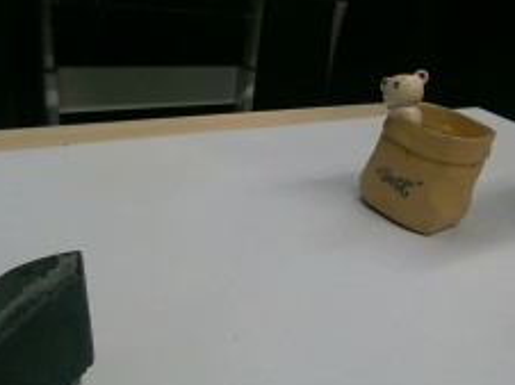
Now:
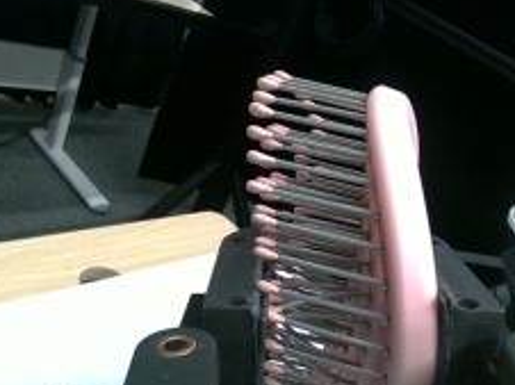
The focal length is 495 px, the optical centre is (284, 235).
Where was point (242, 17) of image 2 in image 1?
out of view
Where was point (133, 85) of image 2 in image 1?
[293, 94]
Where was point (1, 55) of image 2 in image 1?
[192, 79]
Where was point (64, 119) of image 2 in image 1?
hidden
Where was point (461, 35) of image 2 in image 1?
out of view
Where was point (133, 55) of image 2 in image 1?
[290, 67]
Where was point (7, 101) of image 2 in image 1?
hidden
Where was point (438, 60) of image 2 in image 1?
out of view
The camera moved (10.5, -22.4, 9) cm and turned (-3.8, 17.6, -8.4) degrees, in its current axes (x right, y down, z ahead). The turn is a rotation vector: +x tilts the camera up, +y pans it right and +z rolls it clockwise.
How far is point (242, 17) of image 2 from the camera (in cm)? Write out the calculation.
Same point in image 1: out of view, so can't triangulate
Depth ≈ 146.8 cm
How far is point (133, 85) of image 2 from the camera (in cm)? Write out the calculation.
Same point in image 1: (293, 94)
Lens distortion: small
With the camera's turn undone = (293, 94) rotated by (3.8, -17.6, 8.4) degrees = (161, 43)
Disparity in y = 43 − 85 = -42 px
Pixels from centre = 43 − 235 = -192 px
Depth = (focal length × move down − pixels from centre × move ahead) ÷ disparity = (495 × (-22.4) − (-192) × 9) ÷ (-42) = (-11088 − (-1728)) ÷ (-42) = -9360 ÷ (-42) = 222.9 cm
